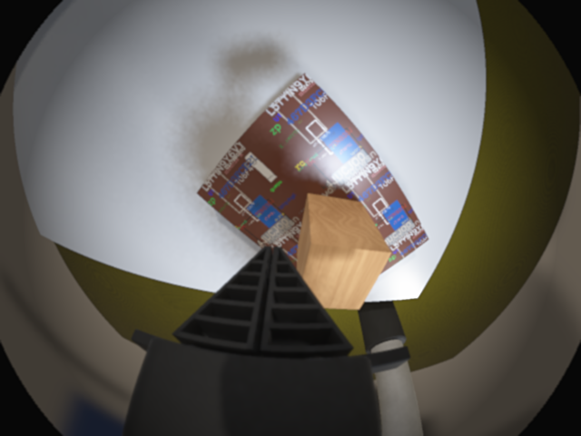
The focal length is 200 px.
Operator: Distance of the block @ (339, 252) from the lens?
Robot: 10.0 cm or so.
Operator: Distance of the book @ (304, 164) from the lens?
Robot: 14.8 cm or so.
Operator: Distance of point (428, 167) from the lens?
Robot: 16.2 cm or so.
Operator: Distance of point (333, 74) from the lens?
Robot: 13.0 cm or so.
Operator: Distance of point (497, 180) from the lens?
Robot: 90.5 cm or so.
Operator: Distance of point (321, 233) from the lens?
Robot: 10.8 cm or so.
